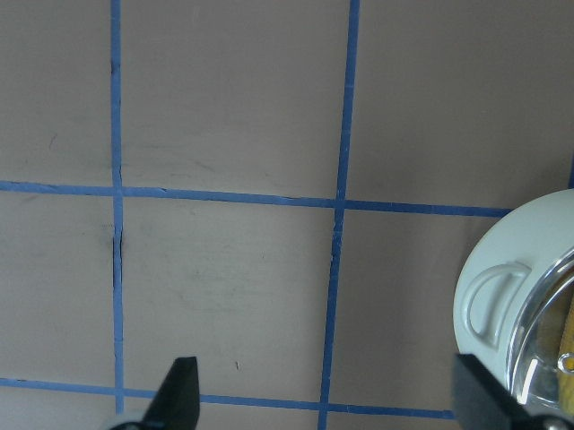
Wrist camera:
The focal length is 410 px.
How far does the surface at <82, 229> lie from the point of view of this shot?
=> 46.2 centimetres
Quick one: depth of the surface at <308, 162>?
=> 44.0 centimetres
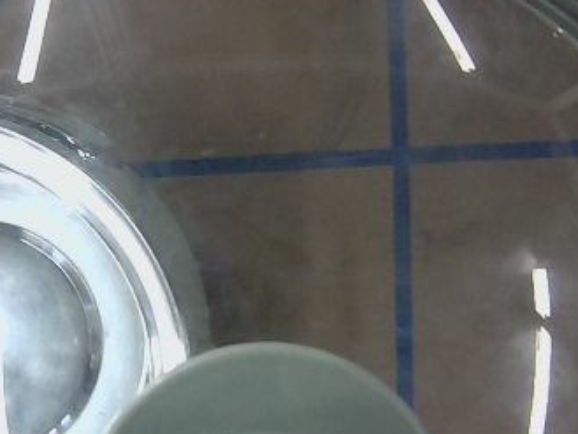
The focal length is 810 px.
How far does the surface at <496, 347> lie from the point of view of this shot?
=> 47.5 centimetres
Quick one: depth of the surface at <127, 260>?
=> 28.5 centimetres
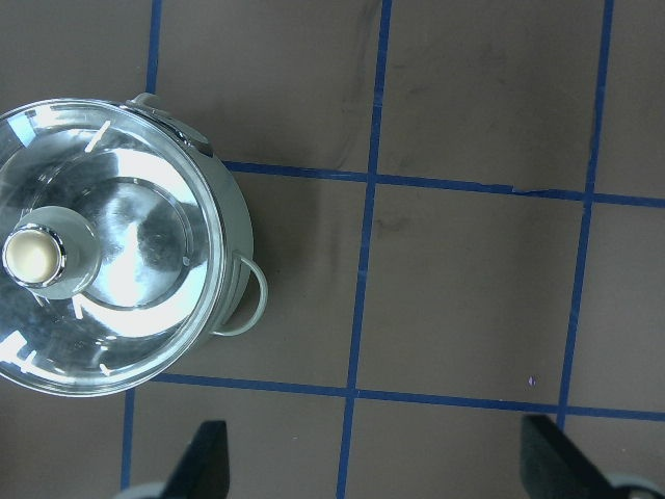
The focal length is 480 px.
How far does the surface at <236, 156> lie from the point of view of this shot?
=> 51.2 centimetres
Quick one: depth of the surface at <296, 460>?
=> 53.5 centimetres
